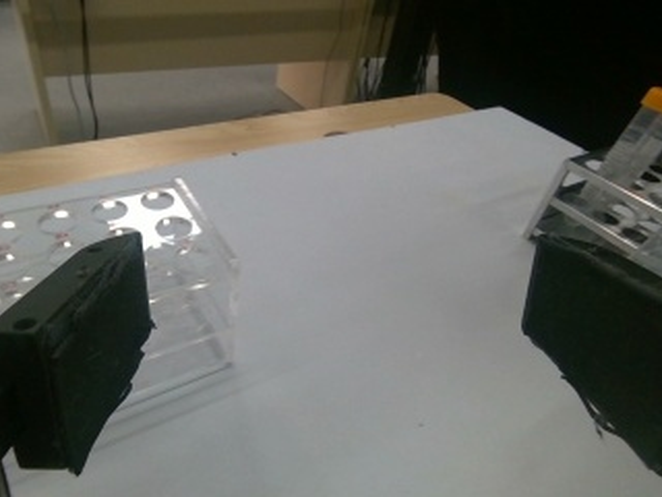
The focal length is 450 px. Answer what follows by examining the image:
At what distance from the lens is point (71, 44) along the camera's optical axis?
1.241 m

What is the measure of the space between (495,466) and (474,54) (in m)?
1.350

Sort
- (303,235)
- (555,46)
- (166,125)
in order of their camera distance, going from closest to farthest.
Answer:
(303,235)
(555,46)
(166,125)

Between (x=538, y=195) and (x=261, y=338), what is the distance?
0.324 m

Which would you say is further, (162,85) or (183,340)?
(162,85)

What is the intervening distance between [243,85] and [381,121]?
1931 mm

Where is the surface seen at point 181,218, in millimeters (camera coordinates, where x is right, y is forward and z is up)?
(-75, 217, 15)

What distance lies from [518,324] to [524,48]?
43.62 inches

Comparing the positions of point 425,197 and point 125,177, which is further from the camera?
point 425,197

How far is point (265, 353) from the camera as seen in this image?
251 millimetres

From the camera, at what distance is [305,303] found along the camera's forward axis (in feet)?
0.940

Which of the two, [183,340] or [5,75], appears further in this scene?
[5,75]

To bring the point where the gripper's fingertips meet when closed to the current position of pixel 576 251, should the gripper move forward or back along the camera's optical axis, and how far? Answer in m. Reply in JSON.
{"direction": "back", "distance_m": 0.024}

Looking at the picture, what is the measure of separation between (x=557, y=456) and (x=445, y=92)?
1.456 metres

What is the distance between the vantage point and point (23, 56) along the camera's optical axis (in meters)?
2.166

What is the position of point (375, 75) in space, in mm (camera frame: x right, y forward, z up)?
(174, 1836, 698)

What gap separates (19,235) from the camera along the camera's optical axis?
0.617 feet

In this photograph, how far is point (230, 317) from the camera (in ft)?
0.707

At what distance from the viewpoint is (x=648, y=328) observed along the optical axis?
75mm

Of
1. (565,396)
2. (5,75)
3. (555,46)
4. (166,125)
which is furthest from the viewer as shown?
(5,75)

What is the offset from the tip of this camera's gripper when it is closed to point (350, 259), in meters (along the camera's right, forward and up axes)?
(0.014, 0.213, -0.001)

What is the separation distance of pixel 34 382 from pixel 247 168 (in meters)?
0.351

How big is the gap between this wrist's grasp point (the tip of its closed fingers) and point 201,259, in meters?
0.102

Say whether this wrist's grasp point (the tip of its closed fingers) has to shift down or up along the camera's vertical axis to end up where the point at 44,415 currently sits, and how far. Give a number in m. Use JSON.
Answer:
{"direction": "down", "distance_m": 0.017}

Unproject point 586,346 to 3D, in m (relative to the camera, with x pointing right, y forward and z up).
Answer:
(0.047, 0.087, -0.018)

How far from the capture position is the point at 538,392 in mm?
269

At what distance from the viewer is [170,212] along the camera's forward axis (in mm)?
219
